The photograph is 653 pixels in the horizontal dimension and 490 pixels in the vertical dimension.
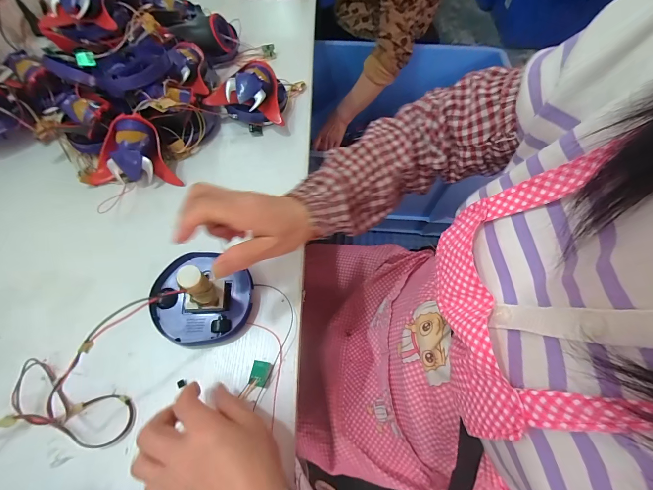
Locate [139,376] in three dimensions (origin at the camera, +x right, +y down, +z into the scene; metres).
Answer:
(-0.205, 0.144, 0.318)

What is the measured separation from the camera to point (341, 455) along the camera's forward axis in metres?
0.42

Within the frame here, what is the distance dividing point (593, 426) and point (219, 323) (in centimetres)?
31.4

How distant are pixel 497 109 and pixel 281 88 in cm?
37.2

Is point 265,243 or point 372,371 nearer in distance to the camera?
point 265,243

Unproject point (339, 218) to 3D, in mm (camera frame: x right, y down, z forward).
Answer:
(14, -28, 303)

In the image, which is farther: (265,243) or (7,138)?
(7,138)

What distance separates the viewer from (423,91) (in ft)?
2.81

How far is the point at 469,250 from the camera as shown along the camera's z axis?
0.795 ft

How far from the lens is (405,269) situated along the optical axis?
52.3 centimetres

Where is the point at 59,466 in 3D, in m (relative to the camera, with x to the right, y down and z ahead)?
(-0.256, 0.213, 0.277)

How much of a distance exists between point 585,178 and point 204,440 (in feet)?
1.07

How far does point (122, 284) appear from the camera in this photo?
0.37 meters

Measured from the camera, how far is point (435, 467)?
36.1 cm

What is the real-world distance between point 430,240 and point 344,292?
15.19 inches

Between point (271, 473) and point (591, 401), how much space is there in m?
0.21

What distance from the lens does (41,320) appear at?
13.39 inches

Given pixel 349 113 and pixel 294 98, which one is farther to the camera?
pixel 349 113

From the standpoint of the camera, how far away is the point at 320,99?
2.720 feet

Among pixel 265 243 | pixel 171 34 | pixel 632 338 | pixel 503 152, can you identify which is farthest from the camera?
pixel 171 34

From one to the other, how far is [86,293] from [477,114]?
0.49m

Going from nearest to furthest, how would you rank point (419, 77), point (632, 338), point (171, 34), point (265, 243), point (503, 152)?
point (632, 338)
point (265, 243)
point (503, 152)
point (171, 34)
point (419, 77)

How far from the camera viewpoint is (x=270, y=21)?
0.75 meters
